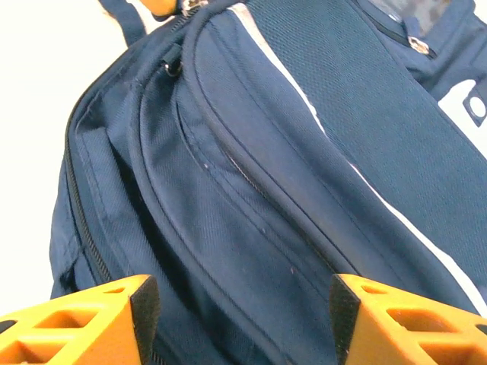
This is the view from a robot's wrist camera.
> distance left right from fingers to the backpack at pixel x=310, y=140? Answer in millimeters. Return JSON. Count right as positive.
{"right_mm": 29}
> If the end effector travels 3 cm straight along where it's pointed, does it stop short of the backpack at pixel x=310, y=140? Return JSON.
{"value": true}
